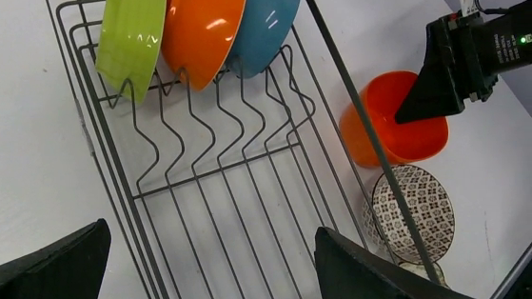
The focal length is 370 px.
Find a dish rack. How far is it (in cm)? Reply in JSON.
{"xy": [224, 176], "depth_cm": 41.8}
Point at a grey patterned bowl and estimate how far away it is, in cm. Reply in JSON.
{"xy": [424, 195], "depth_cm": 45.7}
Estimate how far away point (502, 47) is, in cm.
36.6
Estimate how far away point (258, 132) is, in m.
0.444
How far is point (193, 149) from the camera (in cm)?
42.0
